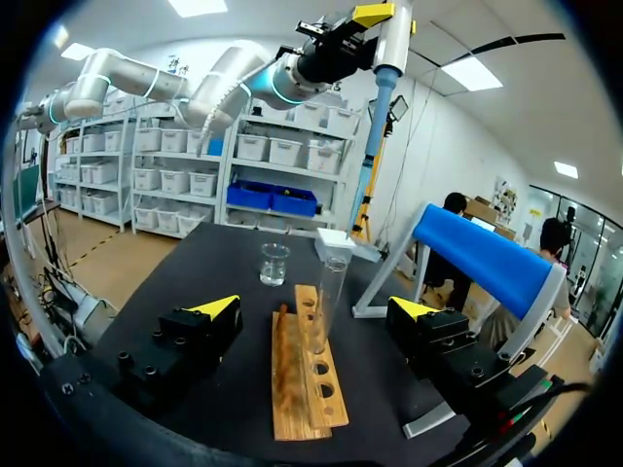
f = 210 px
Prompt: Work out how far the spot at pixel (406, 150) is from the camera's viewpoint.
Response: 2.41 meters.

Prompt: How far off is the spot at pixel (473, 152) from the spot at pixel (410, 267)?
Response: 2.36 meters.

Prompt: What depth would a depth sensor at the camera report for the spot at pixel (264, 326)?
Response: 0.34 meters.

